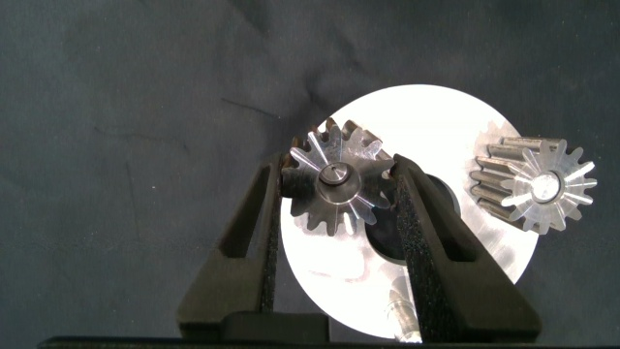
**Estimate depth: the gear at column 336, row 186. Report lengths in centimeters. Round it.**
12 centimeters

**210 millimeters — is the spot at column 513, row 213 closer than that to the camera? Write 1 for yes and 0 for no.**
1

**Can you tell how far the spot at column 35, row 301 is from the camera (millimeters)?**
175 millimeters

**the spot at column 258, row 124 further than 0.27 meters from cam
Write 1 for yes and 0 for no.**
0

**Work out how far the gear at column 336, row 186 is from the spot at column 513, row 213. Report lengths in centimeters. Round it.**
8 centimeters

